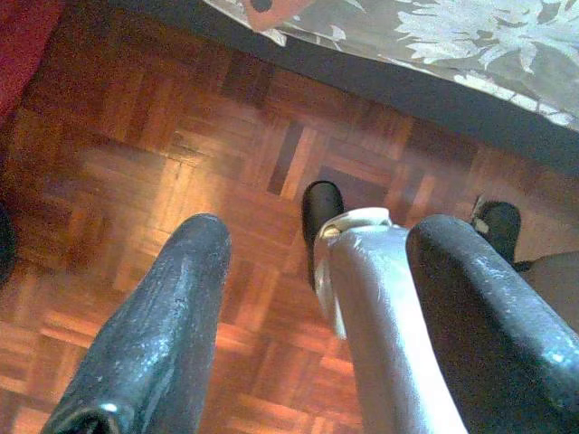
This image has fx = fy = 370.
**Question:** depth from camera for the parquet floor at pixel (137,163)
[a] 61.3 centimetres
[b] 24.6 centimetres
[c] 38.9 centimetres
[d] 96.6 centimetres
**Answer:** [a] 61.3 centimetres

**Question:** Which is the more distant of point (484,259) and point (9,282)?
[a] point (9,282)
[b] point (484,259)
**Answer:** [a] point (9,282)

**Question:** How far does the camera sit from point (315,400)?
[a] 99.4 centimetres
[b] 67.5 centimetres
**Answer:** [b] 67.5 centimetres

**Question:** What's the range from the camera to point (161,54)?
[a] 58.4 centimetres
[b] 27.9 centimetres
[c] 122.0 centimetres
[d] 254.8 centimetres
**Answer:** [a] 58.4 centimetres

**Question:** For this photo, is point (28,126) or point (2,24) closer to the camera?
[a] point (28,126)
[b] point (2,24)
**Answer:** [b] point (2,24)

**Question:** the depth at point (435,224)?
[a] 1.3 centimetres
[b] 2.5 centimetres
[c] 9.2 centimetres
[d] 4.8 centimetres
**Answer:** [c] 9.2 centimetres

